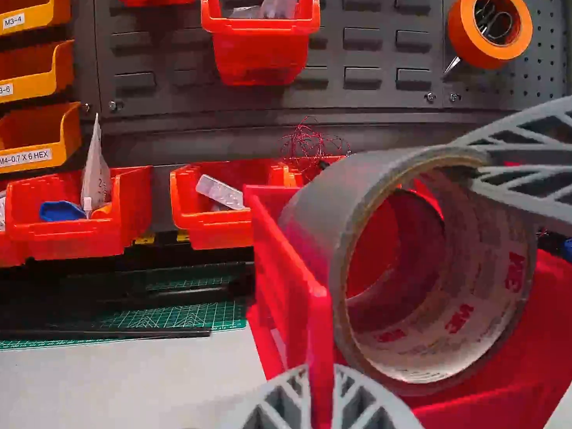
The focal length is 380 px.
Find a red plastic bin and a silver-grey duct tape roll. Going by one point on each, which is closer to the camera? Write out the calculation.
Red plastic bin: at (259, 52), depth ≈ 32.9 cm
Silver-grey duct tape roll: at (418, 349), depth ≈ 15.8 cm
Comparison: 15.8 < 32.9
Answer: silver-grey duct tape roll
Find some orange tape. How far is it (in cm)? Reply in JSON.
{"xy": [466, 39], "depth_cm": 45.4}
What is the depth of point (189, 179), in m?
0.345
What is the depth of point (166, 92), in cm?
45.1
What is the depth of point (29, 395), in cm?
26.3
